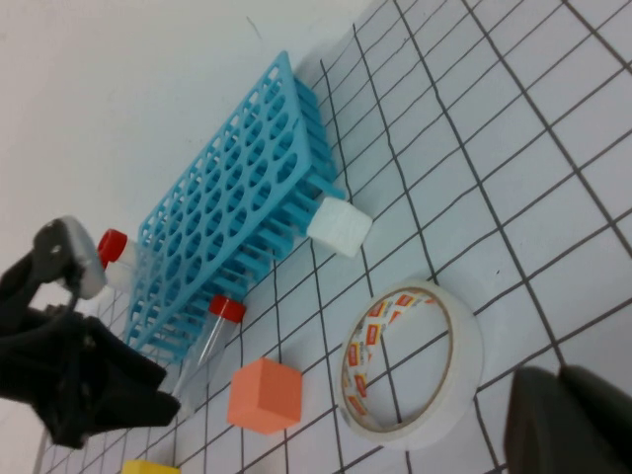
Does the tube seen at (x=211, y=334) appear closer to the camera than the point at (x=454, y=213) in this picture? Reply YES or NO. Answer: NO
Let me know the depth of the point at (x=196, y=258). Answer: The point at (x=196, y=258) sits about 471 mm away.
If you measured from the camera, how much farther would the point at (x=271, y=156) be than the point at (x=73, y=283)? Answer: Around 107 mm deeper.
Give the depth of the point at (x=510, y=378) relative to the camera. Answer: It's about 263 mm away.
